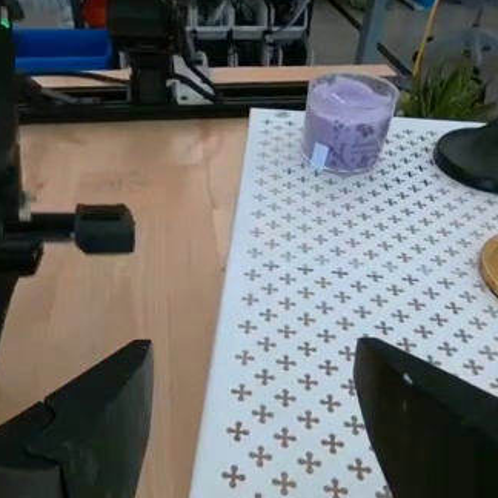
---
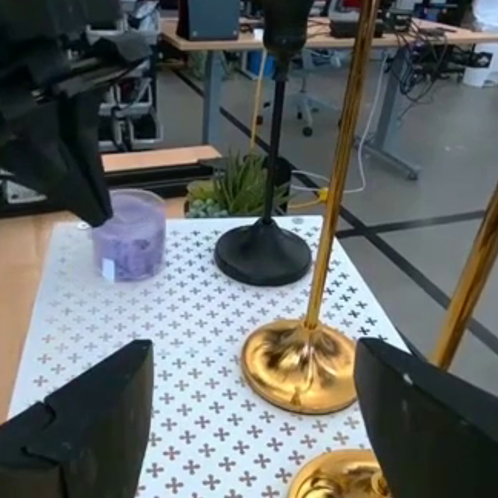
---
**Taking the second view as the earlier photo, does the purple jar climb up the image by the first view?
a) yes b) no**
a)

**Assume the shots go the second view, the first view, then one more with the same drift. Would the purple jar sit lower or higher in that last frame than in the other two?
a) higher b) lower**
a)

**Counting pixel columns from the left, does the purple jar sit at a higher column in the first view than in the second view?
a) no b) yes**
b)

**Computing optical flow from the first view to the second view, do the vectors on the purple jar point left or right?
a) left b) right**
a)

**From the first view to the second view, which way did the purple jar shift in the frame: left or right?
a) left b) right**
a)

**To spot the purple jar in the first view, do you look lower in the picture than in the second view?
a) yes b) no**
b)

